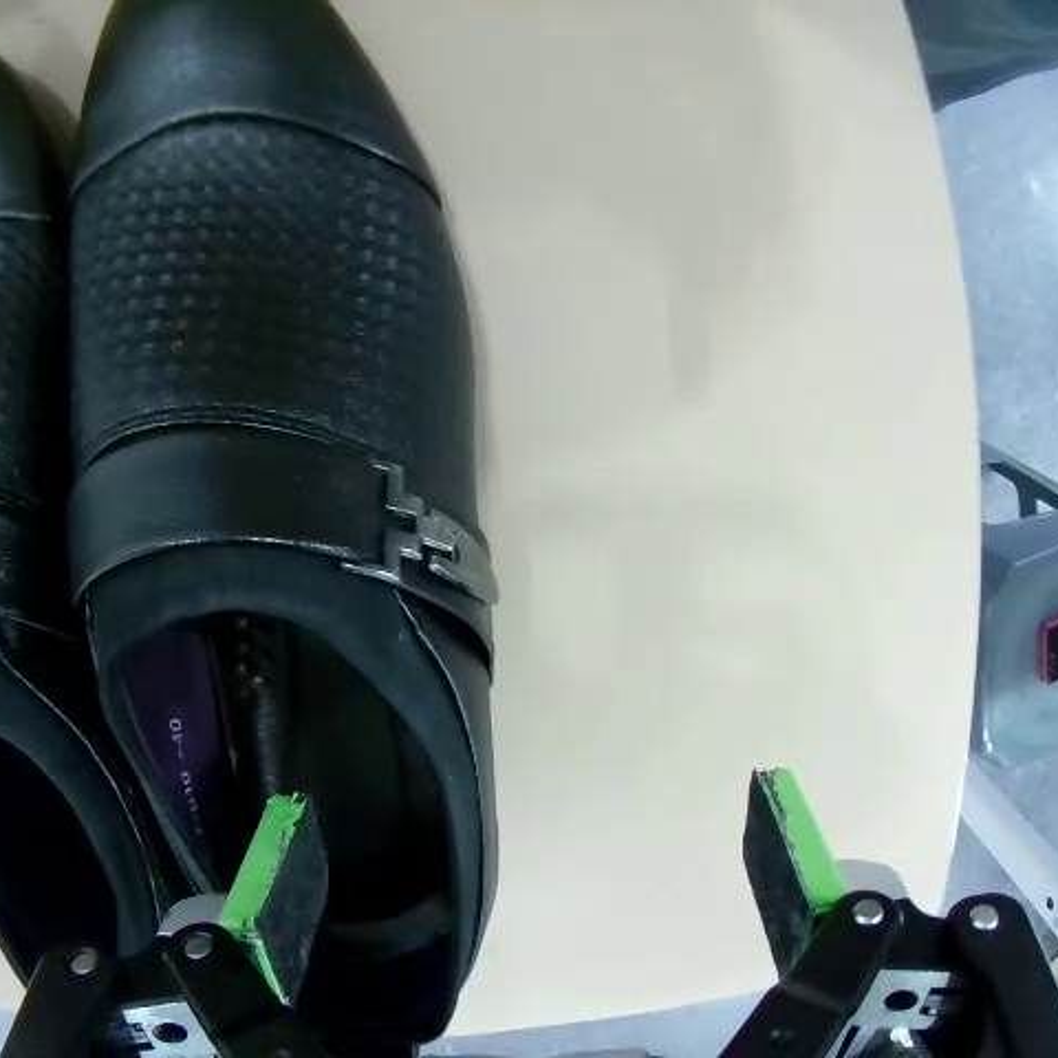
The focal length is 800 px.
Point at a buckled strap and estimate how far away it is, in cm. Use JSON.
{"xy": [184, 486], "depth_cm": 12.5}
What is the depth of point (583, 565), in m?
0.219
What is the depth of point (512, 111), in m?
0.188
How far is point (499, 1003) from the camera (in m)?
0.264
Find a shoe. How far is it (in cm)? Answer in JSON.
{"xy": [281, 556], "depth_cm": 12.4}
